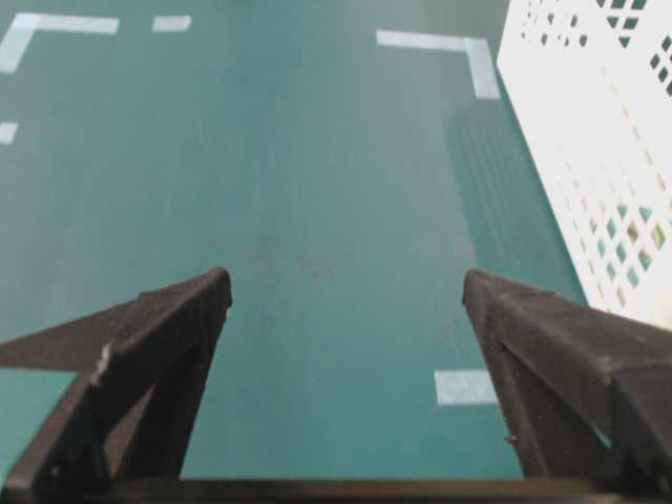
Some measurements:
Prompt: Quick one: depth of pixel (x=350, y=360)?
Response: approx. 346 mm

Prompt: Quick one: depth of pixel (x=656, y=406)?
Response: approx. 80 mm

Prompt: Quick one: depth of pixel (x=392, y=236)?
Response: approx. 400 mm

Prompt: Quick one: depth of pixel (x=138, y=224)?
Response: approx. 386 mm

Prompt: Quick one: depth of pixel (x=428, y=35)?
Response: approx. 530 mm

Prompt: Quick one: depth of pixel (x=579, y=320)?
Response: approx. 110 mm

